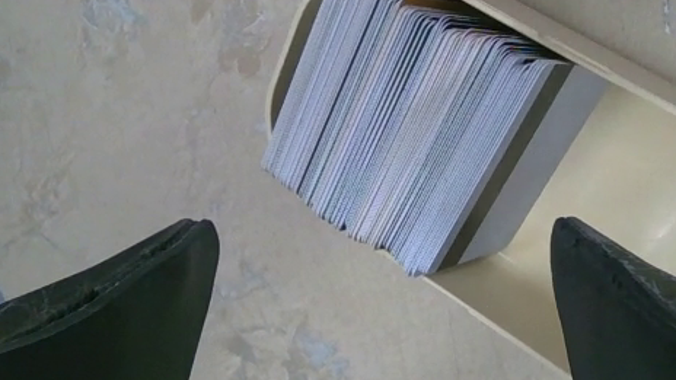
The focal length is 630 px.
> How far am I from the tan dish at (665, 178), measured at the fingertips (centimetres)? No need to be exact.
13
